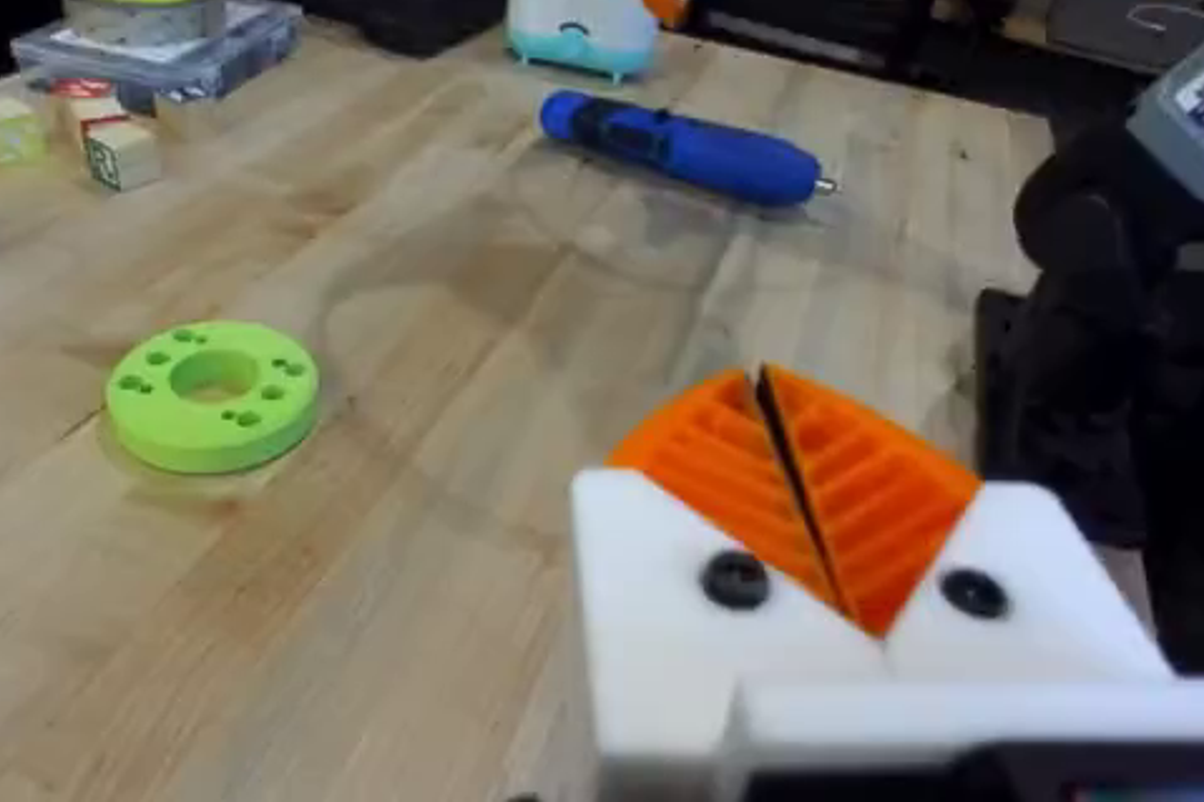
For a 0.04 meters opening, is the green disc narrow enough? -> no
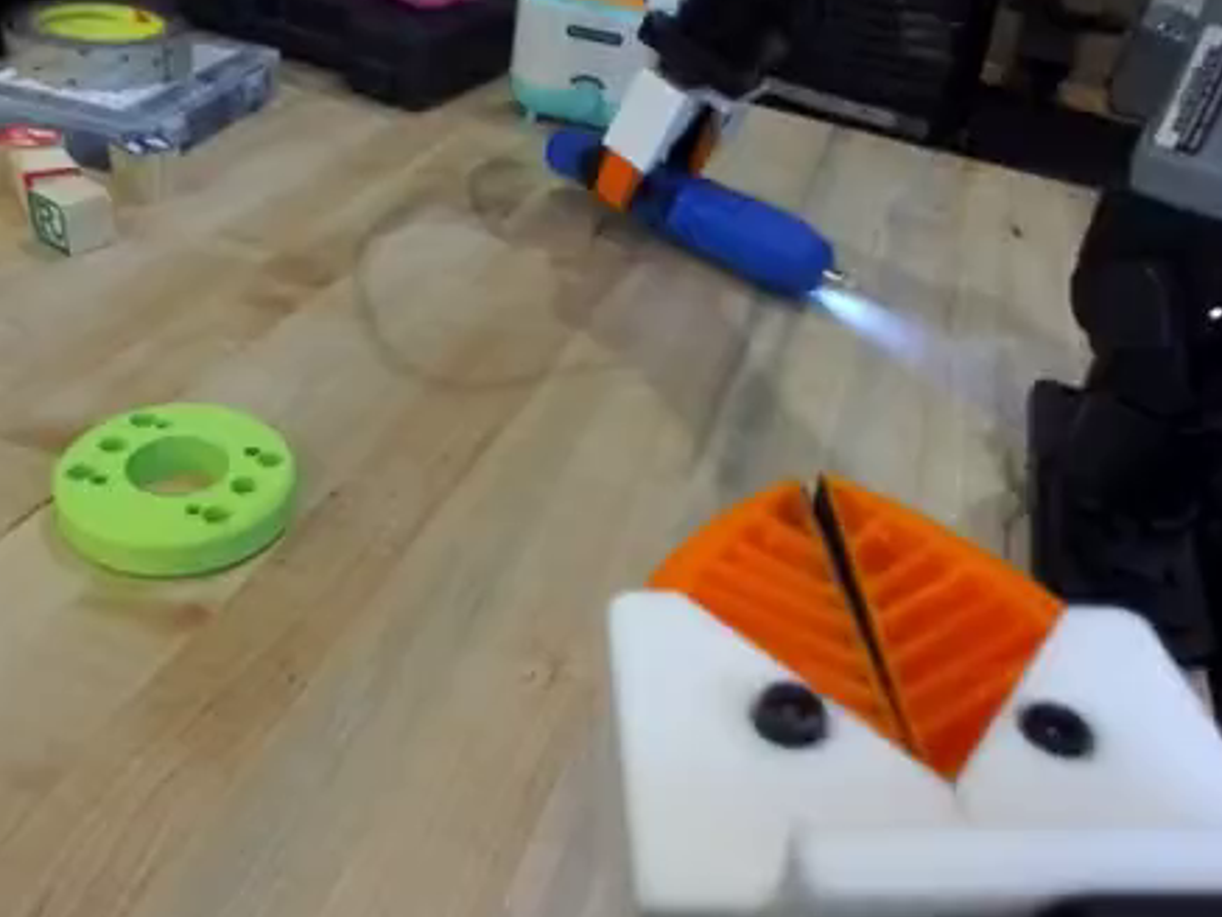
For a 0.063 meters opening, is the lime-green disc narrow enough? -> no
